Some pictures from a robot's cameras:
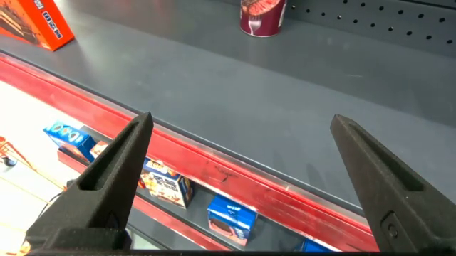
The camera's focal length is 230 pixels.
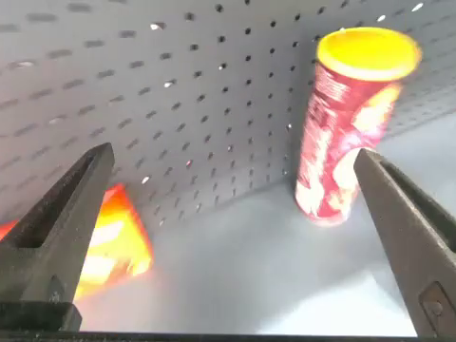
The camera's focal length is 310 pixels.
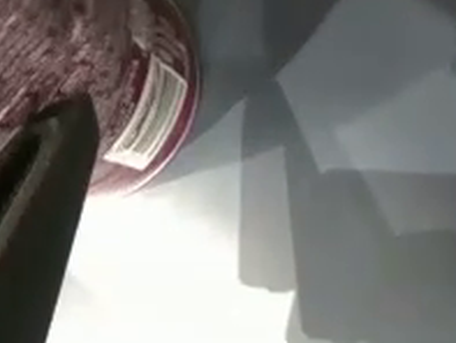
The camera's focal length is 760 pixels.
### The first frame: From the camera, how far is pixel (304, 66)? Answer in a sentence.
The range from the camera to pixel (304, 66) is 34.0 centimeters.

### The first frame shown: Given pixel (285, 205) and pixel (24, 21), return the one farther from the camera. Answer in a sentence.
For pixel (285, 205) versus pixel (24, 21), the deeper object is pixel (24, 21).

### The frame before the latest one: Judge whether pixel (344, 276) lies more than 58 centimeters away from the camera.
No

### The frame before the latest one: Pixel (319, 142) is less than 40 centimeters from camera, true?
Yes

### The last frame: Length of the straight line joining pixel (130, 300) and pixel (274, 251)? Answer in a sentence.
A string stretched from pixel (130, 300) to pixel (274, 251) would measure 4.2 centimeters.

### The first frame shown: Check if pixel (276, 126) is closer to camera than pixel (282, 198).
No

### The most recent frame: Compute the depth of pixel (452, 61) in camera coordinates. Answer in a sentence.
The distance from the camera to pixel (452, 61) is 20.8 centimeters.

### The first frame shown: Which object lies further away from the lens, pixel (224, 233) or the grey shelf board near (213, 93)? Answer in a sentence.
Of pixel (224, 233) and the grey shelf board near (213, 93), the one farther from the camera is pixel (224, 233).

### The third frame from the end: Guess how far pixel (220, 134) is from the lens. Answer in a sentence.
Along the camera's viewing axis, pixel (220, 134) is 26.4 centimeters out.

